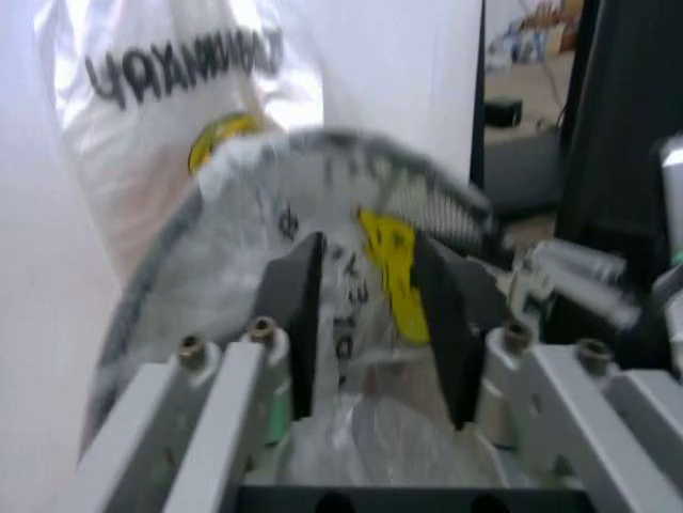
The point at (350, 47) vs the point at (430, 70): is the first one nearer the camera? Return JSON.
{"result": true}
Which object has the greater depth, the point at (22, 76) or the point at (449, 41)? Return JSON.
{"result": "point at (449, 41)"}
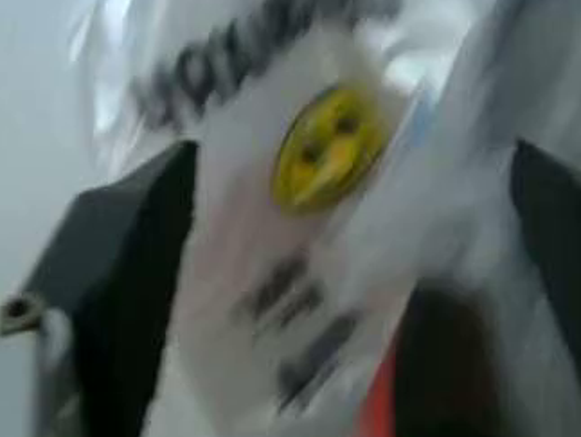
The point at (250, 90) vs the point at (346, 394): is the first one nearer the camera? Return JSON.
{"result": true}
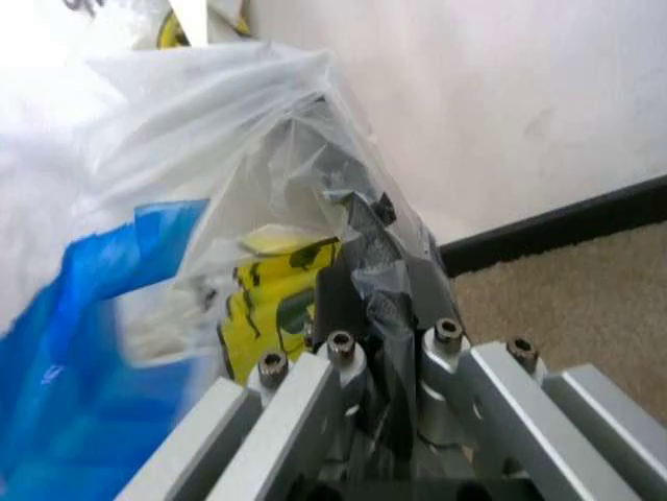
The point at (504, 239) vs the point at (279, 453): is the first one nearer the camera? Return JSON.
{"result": false}
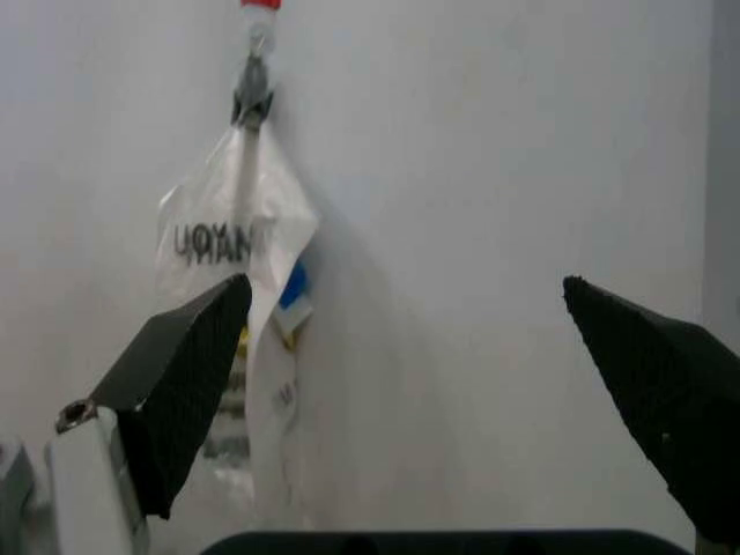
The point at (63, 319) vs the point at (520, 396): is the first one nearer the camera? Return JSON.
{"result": false}
